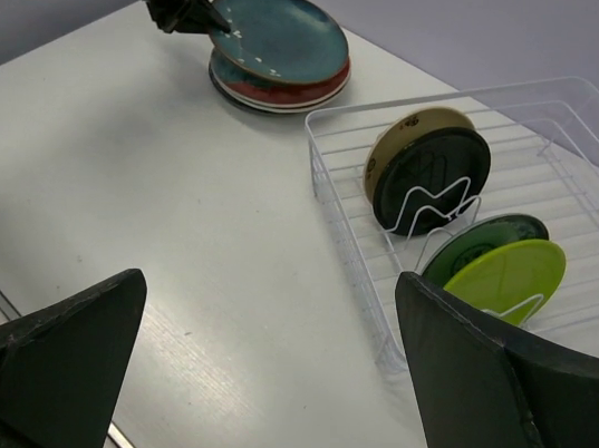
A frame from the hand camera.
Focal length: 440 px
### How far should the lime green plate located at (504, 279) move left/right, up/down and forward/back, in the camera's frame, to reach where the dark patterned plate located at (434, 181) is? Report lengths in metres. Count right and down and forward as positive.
(-0.040, -0.102, 0.083)

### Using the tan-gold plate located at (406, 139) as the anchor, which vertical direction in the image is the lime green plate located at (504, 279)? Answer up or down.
down

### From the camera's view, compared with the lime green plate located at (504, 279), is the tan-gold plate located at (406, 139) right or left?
left

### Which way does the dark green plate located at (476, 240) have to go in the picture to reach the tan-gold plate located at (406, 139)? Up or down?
up

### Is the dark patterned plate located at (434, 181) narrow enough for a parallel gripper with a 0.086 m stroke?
No.

